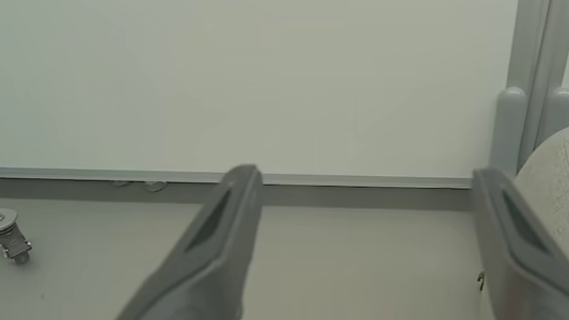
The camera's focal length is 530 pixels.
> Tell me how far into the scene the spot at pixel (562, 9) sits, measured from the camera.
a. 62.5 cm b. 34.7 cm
a
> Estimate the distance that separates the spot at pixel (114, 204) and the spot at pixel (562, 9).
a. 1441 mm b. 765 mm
b
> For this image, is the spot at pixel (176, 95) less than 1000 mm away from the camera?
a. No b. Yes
b
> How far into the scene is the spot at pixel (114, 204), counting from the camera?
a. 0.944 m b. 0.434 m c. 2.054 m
a
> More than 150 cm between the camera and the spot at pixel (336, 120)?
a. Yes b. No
b
